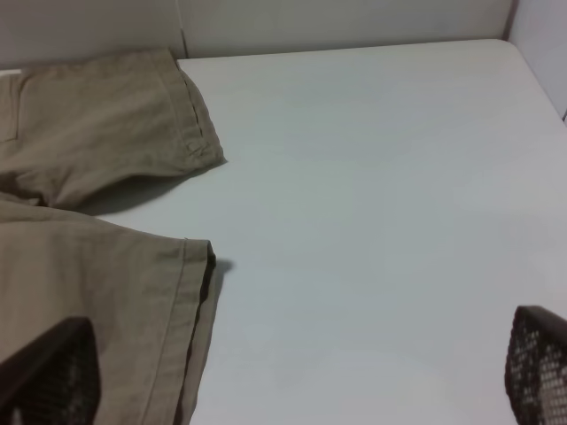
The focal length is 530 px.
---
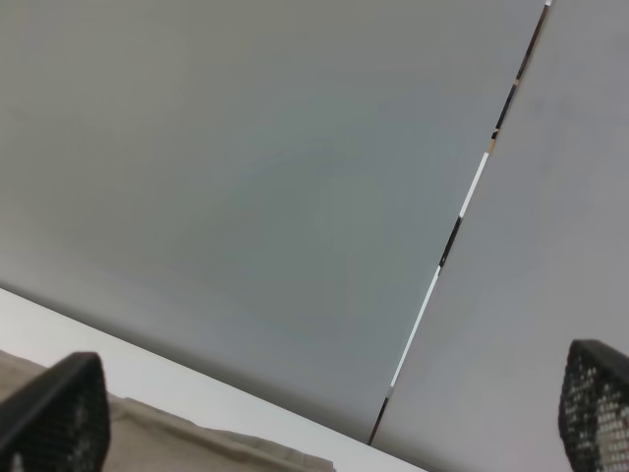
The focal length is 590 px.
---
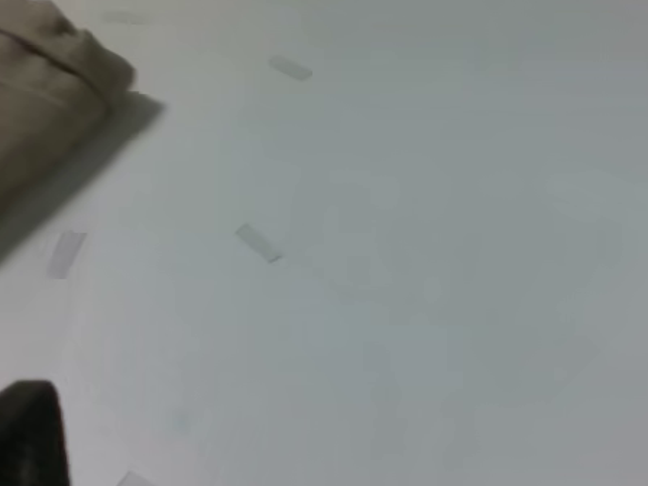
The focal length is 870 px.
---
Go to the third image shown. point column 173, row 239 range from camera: 18in
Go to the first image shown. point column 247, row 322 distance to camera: 16in
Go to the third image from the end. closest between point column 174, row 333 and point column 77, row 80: point column 174, row 333
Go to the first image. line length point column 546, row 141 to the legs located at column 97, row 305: 18in
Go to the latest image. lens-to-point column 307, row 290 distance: 17in
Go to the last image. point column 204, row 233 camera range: 18in
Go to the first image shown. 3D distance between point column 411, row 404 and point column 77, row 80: 20in
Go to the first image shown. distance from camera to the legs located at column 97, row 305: 17in
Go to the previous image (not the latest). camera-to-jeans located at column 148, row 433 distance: 18in
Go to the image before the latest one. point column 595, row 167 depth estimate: 15in
